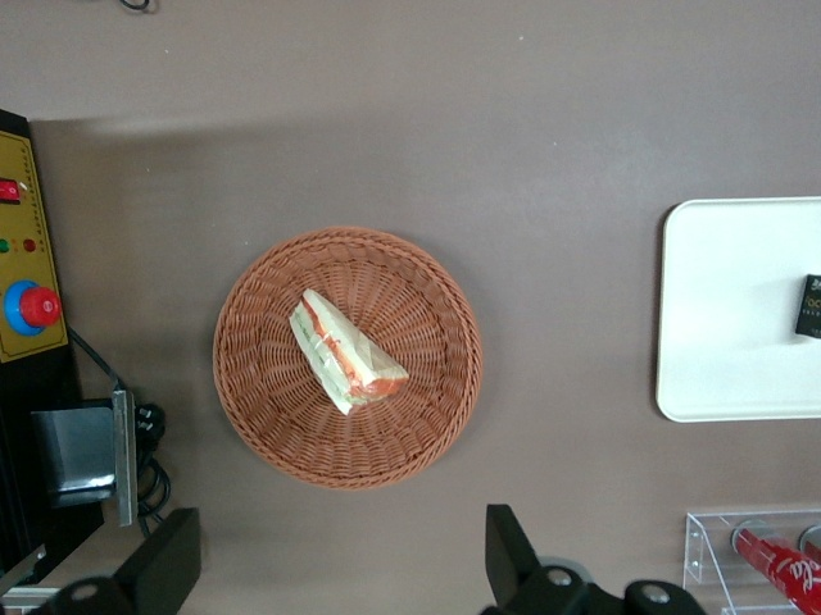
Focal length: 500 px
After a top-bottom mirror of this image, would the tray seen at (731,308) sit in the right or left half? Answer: right
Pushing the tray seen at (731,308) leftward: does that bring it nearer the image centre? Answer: yes
